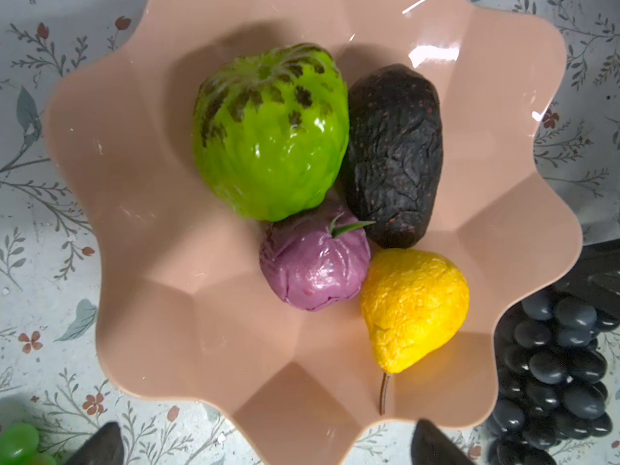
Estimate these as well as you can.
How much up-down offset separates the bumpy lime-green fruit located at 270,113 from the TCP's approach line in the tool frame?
You need 2.9 inches up.
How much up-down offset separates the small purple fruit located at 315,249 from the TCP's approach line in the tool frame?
You need 0.7 inches up.
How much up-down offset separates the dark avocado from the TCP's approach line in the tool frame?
You need 1.8 inches up.
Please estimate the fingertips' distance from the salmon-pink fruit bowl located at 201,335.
It measures 3.3 inches.
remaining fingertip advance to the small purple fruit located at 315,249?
The small purple fruit located at 315,249 is 3.1 inches ahead.
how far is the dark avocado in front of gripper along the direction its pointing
3.9 inches forward.
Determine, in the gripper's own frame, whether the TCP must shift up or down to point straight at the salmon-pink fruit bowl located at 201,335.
In the tool frame, pointing straight at the salmon-pink fruit bowl located at 201,335 requires the gripper to move down.
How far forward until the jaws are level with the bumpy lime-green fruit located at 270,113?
Estimated 2.9 inches.
